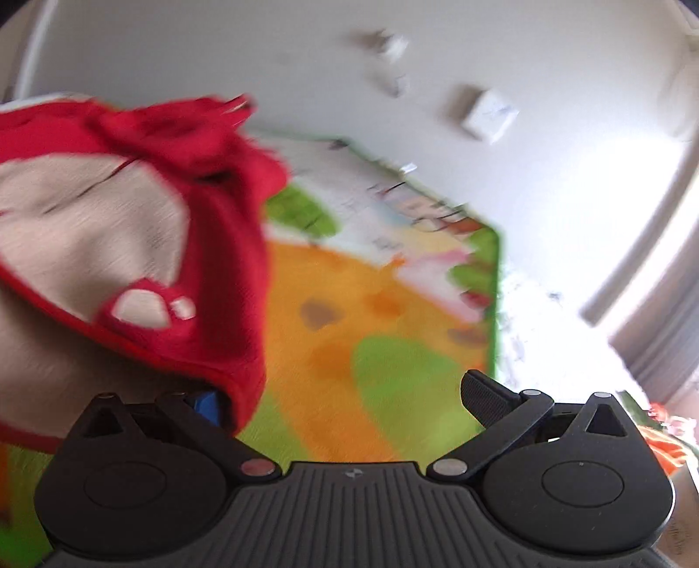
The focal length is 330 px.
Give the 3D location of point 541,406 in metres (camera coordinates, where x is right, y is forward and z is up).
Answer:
(0.052, 0.076, -0.031)

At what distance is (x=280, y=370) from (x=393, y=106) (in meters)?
0.983

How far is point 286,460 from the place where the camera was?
0.429 ft

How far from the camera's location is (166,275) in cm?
14.9

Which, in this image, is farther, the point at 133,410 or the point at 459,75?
the point at 459,75

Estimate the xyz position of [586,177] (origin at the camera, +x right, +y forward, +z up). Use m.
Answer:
(0.951, 1.024, 0.495)

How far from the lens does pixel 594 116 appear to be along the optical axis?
87.8cm

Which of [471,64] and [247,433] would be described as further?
[471,64]

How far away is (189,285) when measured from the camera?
0.151 meters

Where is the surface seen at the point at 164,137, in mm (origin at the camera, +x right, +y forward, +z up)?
(-190, 250, 158)

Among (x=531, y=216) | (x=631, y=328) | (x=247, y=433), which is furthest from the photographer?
(x=631, y=328)

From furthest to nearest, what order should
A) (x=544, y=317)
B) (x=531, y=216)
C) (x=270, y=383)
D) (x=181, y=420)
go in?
1. (x=531, y=216)
2. (x=544, y=317)
3. (x=270, y=383)
4. (x=181, y=420)

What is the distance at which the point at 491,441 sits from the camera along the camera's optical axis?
64mm

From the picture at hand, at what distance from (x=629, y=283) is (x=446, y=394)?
5.730ft

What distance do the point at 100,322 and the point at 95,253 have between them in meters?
0.052

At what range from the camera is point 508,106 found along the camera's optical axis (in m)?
0.891

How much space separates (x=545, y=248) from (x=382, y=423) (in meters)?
1.321

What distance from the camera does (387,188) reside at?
704mm

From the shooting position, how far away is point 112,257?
133mm

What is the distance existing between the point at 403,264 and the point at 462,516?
0.371m

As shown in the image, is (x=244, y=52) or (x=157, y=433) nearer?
(x=157, y=433)

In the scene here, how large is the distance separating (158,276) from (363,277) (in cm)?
21.0

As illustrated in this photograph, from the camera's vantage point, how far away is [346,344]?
0.226 metres
